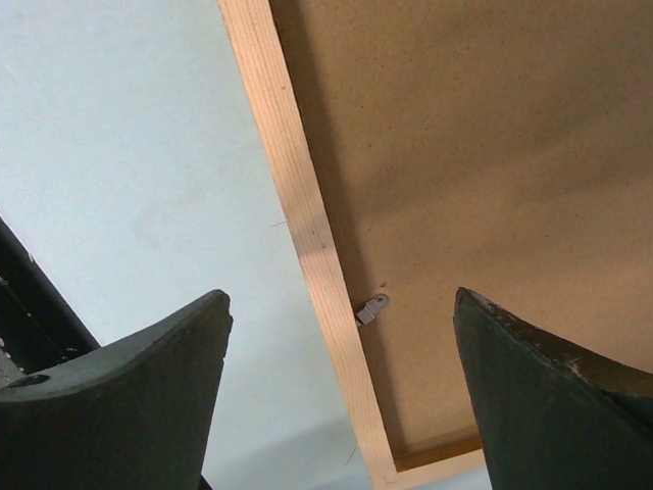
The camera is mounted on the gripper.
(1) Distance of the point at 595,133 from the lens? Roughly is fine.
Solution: approximately 7 in
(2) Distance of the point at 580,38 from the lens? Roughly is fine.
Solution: approximately 6 in
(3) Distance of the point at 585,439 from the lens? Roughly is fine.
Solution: approximately 3 in
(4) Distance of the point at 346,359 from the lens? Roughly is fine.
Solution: approximately 8 in
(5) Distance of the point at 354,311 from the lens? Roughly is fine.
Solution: approximately 8 in
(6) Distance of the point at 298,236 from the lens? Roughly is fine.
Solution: approximately 7 in
